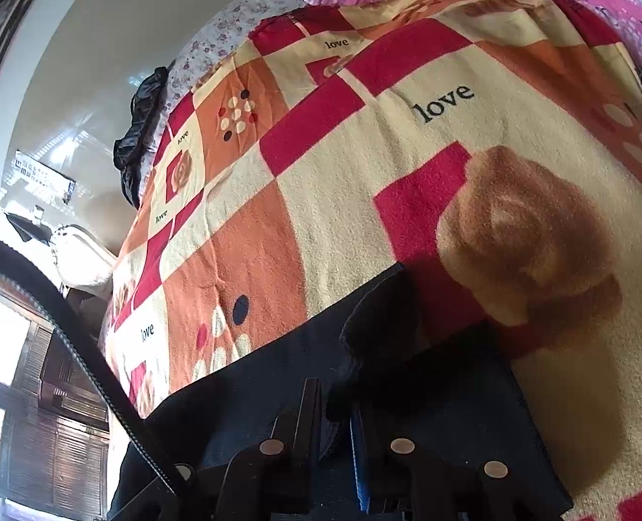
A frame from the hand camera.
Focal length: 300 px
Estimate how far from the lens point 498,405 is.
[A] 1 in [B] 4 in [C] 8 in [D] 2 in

B

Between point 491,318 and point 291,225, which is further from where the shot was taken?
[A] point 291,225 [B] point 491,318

A

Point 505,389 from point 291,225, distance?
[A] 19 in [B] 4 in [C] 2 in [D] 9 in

D

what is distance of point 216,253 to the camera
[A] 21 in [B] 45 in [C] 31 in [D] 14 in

D

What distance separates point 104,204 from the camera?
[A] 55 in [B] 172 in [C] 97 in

A

